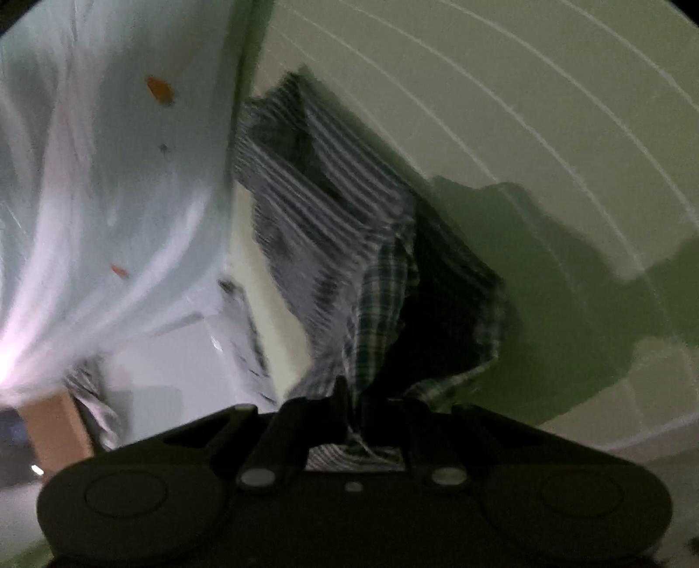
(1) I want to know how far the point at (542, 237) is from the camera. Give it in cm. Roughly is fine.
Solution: 14 centimeters
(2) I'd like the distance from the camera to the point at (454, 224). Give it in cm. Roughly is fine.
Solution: 18 centimeters
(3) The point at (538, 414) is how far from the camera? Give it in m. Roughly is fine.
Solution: 0.17 meters
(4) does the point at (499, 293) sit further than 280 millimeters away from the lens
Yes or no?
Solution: No
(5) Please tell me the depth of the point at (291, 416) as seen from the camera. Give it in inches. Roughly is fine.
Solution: 3 inches
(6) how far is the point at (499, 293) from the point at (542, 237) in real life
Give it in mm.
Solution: 41 millimeters
